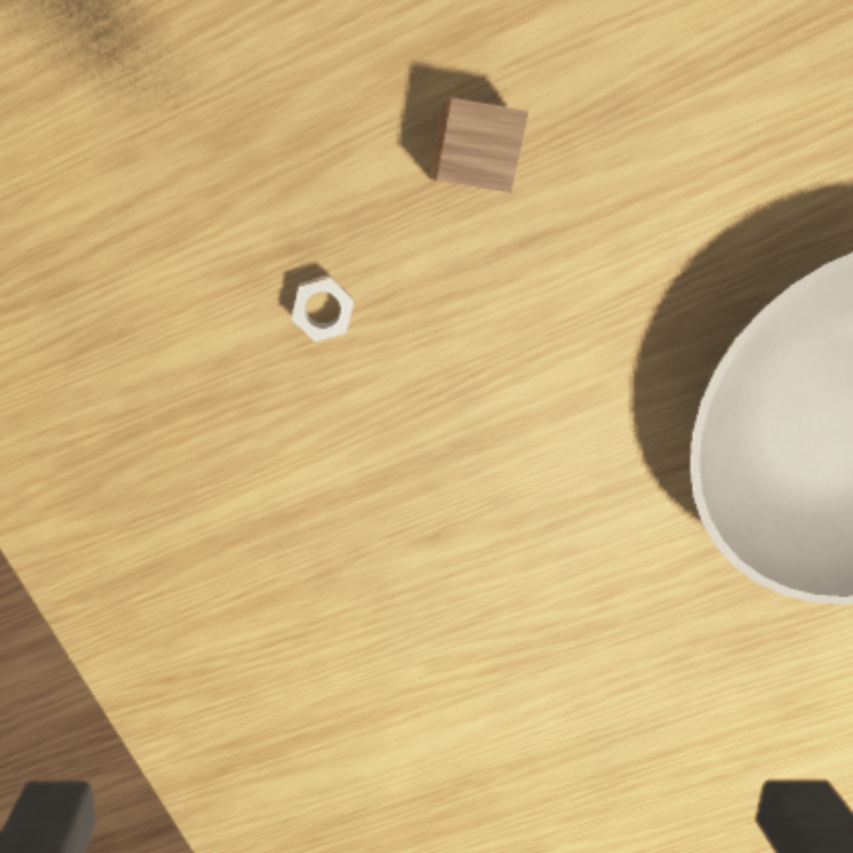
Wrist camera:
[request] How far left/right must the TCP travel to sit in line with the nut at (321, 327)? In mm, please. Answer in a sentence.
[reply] The sideways correction needed to align the end effector with the nut at (321, 327) is 18 millimeters to the left.
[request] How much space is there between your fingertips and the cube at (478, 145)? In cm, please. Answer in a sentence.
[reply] Measured at the fingertips, my distance to the cube at (478, 145) is 20.4 centimeters.
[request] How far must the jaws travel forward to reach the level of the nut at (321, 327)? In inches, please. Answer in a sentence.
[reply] For the fingertips to be even with the nut at (321, 327), the arm must advance 7.8 inches.
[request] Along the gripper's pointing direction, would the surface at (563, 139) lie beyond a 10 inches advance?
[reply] no
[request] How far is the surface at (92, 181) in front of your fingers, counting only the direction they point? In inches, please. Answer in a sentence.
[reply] Along where the gripper points, the separation between its tips and the surface at (92, 181) is 8.1 inches.
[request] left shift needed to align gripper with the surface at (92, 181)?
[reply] yes
